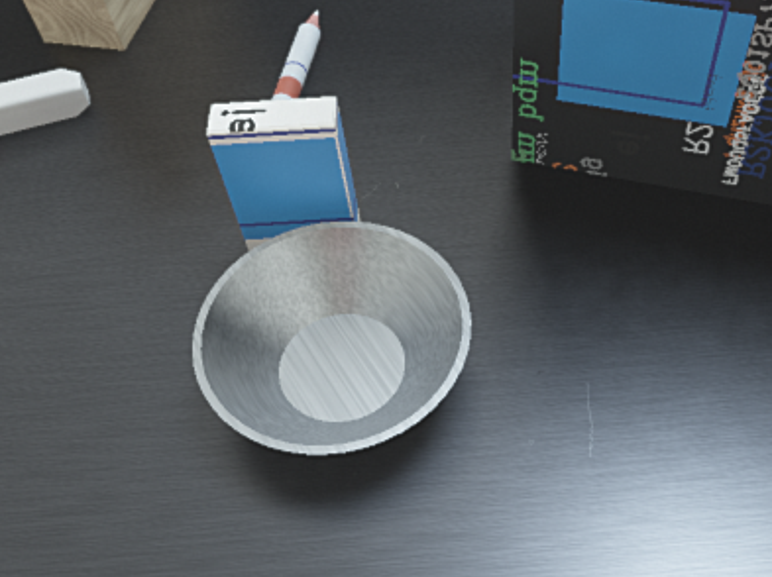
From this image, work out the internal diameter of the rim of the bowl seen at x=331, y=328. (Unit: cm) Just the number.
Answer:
7.6
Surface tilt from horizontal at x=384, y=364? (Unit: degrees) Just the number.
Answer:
0
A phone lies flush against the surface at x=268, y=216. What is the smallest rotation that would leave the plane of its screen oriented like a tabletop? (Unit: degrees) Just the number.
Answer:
90
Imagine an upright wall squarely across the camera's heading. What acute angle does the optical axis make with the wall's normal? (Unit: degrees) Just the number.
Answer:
53
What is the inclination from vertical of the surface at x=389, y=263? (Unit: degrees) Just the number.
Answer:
41
